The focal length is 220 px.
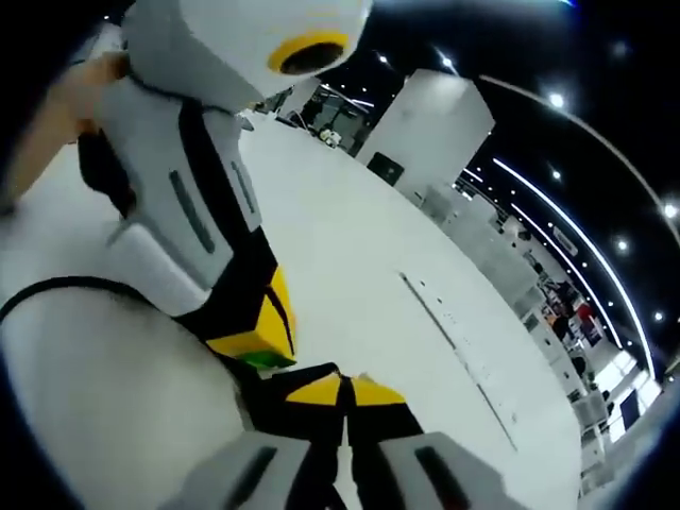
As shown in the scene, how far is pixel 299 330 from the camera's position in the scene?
14.0cm

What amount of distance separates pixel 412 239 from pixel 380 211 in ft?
0.320

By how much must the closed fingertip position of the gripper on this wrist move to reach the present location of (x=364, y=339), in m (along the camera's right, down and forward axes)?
(0.006, -0.002, 0.038)

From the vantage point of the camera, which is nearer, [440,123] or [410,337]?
[410,337]

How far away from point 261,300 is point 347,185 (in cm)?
50.2

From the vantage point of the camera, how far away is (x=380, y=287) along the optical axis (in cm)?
23.8

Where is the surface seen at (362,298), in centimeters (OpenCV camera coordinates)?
(1.9, 2.6, 20.5)

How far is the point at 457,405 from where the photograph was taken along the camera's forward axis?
0.506 ft

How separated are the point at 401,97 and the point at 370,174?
2.669 meters

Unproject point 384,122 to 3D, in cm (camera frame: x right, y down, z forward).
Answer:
(60.2, -213.5, 269.8)

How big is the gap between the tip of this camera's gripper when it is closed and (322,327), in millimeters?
39

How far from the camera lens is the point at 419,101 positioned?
2.274 metres

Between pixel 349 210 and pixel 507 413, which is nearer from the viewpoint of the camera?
pixel 507 413

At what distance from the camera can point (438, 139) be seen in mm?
2312

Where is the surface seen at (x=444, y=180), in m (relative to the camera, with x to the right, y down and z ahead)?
(1.395, -1.226, 2.656)

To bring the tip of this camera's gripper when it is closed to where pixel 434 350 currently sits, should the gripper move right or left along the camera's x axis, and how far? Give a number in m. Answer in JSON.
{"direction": "right", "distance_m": 0.081}

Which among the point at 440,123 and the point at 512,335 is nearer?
the point at 512,335

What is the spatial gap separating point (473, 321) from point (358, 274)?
8.84 inches

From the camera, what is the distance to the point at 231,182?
0.254 feet

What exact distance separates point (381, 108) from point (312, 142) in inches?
121.19

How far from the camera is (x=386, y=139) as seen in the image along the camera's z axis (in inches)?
105.14

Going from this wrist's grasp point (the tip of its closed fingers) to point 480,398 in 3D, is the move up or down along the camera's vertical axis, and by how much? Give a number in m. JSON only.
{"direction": "down", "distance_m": 0.083}

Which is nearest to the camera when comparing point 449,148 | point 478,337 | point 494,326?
point 478,337

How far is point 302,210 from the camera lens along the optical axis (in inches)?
11.00

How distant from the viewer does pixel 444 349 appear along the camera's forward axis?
21.3 centimetres

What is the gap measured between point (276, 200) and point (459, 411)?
306mm

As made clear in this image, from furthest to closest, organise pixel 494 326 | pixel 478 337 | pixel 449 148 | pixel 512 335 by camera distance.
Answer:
pixel 449 148 > pixel 512 335 > pixel 494 326 > pixel 478 337
